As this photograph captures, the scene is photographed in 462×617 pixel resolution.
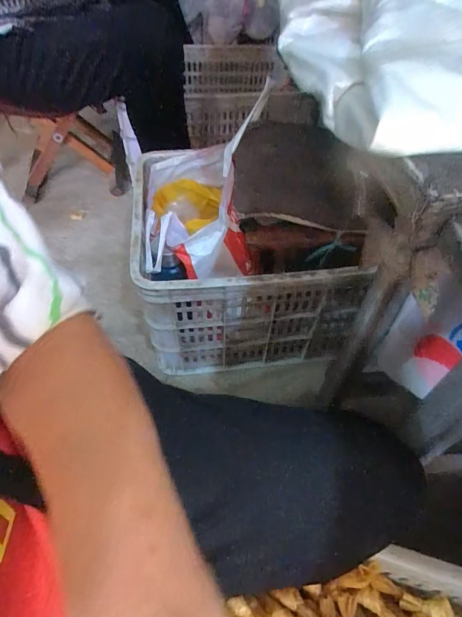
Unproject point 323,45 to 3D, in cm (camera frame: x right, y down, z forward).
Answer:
(8.8, -24.8, 36.2)

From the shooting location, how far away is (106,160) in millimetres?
1169

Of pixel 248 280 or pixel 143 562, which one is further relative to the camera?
pixel 248 280

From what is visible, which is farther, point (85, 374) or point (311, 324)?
point (311, 324)

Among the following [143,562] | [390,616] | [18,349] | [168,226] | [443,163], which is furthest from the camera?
[168,226]

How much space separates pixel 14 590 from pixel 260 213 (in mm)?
497

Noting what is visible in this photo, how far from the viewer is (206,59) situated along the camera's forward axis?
1133 mm

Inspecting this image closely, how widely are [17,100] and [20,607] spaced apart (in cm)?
97.3

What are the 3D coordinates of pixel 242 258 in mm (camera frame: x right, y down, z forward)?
(20, -90, 698)

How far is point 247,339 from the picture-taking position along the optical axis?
2.376 ft

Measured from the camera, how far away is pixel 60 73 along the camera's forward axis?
2.709ft

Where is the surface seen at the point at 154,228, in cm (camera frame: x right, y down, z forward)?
(-13.5, -13.9, 67.1)

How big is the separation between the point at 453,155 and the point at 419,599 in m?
0.42

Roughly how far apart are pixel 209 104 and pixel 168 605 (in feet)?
3.59

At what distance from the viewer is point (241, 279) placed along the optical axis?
56.4 cm

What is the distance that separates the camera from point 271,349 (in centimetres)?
80.5

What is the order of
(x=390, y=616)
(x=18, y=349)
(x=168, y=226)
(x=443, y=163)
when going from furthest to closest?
(x=168, y=226) → (x=390, y=616) → (x=443, y=163) → (x=18, y=349)

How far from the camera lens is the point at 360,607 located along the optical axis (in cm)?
38.6

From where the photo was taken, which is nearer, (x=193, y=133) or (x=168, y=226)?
(x=168, y=226)

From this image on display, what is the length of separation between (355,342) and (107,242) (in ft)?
2.47

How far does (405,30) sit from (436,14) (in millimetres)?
27

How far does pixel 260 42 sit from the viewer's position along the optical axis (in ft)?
4.30

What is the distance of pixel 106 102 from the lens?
885 mm
